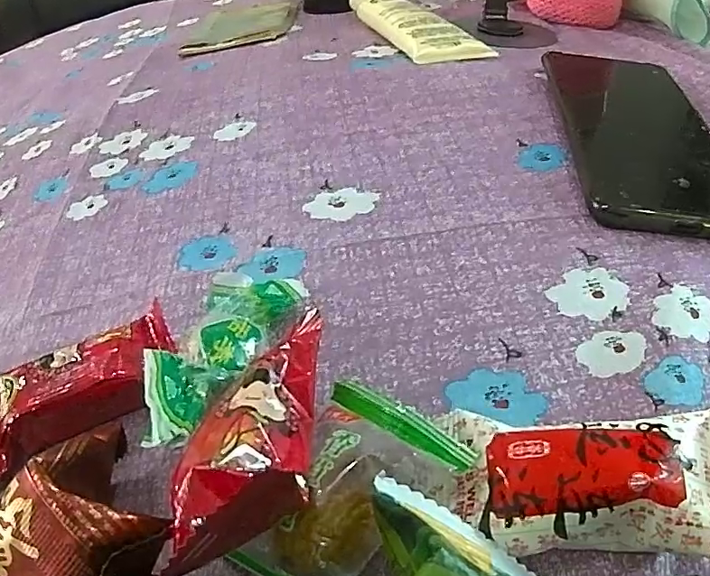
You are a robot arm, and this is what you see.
The vector from point (677, 22) to the tube at (416, 24) has a length of 21 centimeters.
Measured from the camera, the tube at (416, 24) is 33 centimeters away.
The camera is separated from the black phone at (647, 146) by 21 centimeters.
Judging by eye, point (418, 355) is 15 centimeters from the camera.
